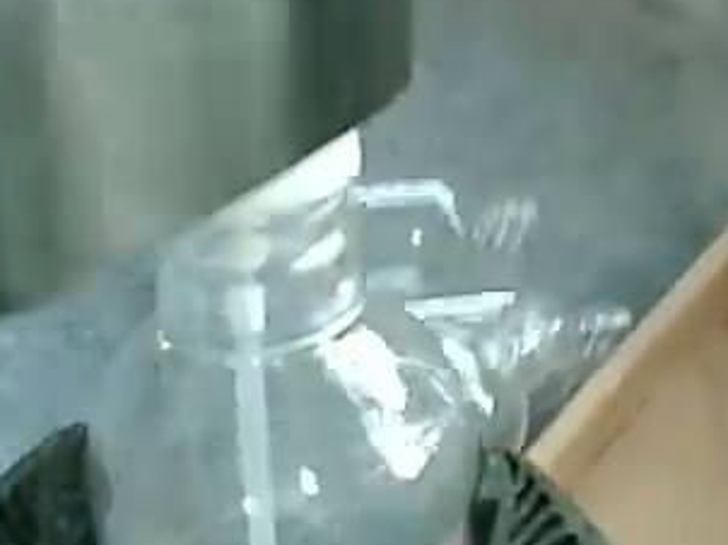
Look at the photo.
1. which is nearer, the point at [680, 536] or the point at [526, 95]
point at [680, 536]
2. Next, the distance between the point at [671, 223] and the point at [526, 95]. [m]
0.072
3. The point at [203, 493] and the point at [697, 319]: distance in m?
0.226
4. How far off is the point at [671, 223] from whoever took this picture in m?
0.357
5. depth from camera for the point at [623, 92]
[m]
0.397
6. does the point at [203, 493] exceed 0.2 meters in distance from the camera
Nope
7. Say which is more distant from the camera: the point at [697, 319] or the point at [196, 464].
point at [697, 319]
